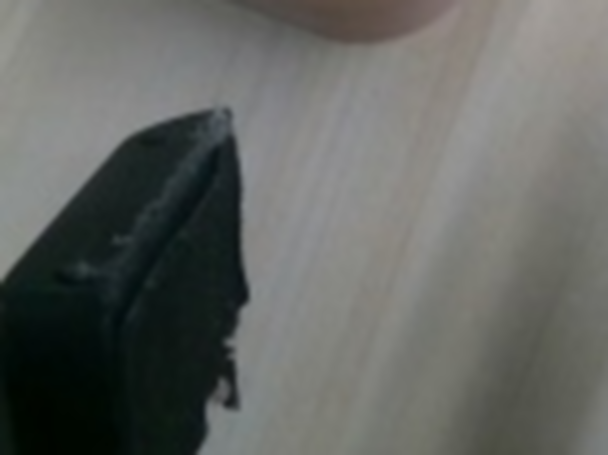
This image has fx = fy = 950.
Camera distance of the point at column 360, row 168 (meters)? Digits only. 0.156
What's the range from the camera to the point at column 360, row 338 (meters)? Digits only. 0.154
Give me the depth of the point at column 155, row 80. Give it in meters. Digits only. 0.164
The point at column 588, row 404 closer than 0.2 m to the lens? yes
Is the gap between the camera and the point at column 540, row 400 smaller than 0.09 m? no
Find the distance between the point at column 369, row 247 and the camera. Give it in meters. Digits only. 0.155
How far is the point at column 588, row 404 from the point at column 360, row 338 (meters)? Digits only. 0.037
